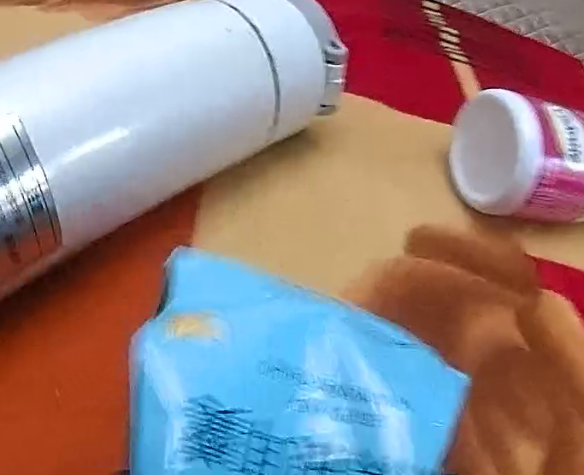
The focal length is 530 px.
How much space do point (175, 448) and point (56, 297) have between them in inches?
3.17

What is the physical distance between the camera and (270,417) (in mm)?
95

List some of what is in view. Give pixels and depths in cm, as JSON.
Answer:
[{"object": "white flask", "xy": [73, 157], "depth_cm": 12.8}, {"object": "pink-labelled bottle", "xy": [560, 157], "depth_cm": 17.5}]

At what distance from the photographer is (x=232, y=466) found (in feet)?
0.29

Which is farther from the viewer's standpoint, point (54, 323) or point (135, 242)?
point (135, 242)

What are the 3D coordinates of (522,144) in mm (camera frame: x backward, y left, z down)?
(-173, -80, -36)

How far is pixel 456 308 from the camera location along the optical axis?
16.9cm

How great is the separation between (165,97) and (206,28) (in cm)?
3.0

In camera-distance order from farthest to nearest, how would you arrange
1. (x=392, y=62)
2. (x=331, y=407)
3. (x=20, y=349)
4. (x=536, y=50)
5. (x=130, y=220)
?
(x=536, y=50) → (x=392, y=62) → (x=130, y=220) → (x=20, y=349) → (x=331, y=407)

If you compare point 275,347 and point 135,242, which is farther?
point 135,242

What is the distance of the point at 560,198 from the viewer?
18.3cm

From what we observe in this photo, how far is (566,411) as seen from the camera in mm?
148

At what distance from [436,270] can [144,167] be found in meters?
0.10

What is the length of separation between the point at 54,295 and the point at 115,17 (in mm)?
213

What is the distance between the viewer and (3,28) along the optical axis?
0.28 metres

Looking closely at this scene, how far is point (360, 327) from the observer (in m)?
0.12

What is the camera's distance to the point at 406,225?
0.630 feet

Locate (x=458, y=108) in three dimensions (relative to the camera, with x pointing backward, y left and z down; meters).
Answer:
(-0.264, -0.086, -0.071)
